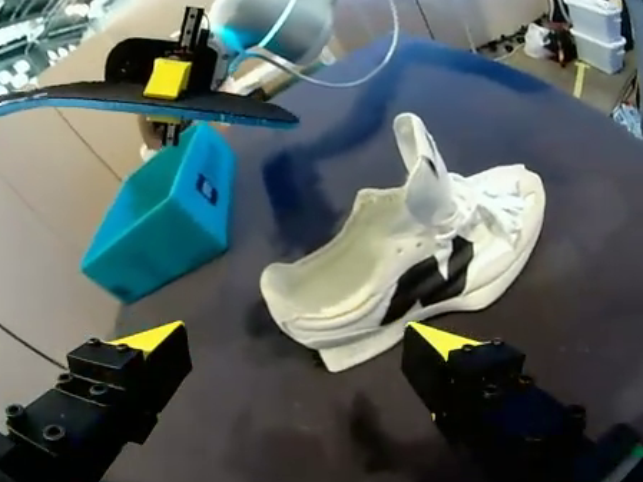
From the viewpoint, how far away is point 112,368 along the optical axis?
57 mm

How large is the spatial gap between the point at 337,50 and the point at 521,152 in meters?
1.998

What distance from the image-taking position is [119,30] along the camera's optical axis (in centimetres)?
162.8

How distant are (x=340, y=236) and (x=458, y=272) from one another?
0.109m

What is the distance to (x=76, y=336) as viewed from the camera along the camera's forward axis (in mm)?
1279

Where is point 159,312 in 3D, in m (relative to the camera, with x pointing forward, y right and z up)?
(0.488, -0.292, -0.138)

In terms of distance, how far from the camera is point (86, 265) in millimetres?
460

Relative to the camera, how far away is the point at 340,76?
79.2 cm

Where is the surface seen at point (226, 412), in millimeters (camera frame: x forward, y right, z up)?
(303, -105, -205)

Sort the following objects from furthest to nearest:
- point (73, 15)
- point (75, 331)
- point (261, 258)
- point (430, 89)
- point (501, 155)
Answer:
1. point (73, 15)
2. point (75, 331)
3. point (430, 89)
4. point (261, 258)
5. point (501, 155)

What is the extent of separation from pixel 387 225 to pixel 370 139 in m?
0.296

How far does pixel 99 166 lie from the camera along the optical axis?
1.917 metres

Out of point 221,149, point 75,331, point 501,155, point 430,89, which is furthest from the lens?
point 75,331

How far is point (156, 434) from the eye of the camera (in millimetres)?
314

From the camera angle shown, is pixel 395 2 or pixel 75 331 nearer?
pixel 75 331

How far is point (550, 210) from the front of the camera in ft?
0.863

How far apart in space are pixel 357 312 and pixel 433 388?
0.461ft

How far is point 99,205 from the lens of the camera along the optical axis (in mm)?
1846

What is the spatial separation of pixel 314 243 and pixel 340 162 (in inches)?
6.80

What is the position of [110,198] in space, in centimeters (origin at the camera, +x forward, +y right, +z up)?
(198.1, -167.6, 31.2)

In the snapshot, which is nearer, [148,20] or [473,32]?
[148,20]

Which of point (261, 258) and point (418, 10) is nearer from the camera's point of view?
point (261, 258)

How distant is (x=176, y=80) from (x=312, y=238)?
0.295 m
